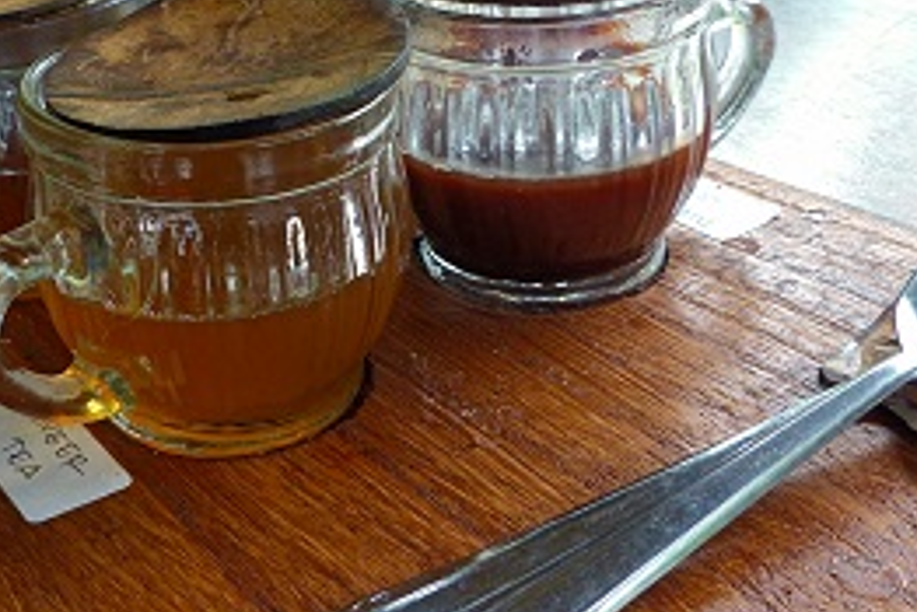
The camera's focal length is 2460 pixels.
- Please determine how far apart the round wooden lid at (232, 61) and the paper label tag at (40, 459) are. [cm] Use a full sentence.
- The round wooden lid at (232, 61) and the paper label tag at (40, 459) sit about 8.8 cm from each other.
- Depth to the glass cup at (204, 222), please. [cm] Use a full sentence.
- Relative to the camera, the glass cup at (204, 222) sits at a depth of 43.7 cm.
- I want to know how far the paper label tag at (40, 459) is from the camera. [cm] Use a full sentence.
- The paper label tag at (40, 459) is at a depth of 47.2 cm.
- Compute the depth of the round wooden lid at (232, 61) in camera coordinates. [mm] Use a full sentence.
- Along the camera's viewing axis, the round wooden lid at (232, 61) is 443 mm out.
